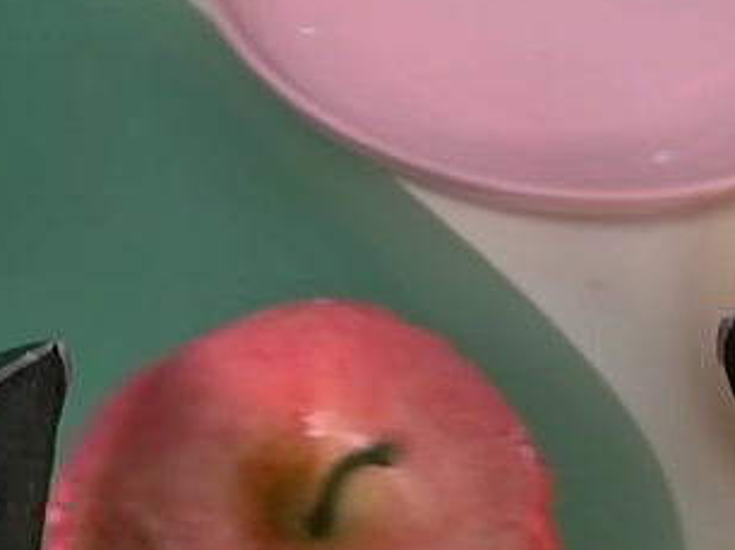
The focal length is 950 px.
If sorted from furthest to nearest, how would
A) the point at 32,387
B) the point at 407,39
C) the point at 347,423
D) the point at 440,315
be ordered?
1. the point at 407,39
2. the point at 440,315
3. the point at 347,423
4. the point at 32,387

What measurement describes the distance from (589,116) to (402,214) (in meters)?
0.06

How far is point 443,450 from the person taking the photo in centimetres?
12.5

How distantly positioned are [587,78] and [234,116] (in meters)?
0.09

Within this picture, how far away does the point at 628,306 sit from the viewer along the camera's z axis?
0.22 m

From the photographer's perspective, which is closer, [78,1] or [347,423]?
[347,423]

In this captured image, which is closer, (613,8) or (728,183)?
(728,183)

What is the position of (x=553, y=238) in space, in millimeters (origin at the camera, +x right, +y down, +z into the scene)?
(44, -8, 230)

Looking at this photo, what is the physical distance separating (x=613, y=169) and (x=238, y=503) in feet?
0.48

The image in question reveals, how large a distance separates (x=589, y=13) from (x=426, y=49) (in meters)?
0.05

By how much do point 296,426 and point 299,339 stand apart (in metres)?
0.01

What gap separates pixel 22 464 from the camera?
8.3cm

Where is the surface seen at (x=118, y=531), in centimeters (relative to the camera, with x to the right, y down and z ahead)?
(-3.2, 3.3, 11.8)

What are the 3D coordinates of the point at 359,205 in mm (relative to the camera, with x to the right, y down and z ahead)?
(-2, -17, 230)

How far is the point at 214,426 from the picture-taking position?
0.412 feet

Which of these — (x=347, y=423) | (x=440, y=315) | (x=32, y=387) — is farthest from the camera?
(x=440, y=315)

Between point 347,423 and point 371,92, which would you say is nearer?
point 347,423

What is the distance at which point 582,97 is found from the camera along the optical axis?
0.25 meters

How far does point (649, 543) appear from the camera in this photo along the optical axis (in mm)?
189

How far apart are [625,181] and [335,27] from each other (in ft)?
0.29

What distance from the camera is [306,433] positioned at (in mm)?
126

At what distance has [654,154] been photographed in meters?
0.23

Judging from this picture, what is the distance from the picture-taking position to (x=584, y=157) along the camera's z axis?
0.774 ft
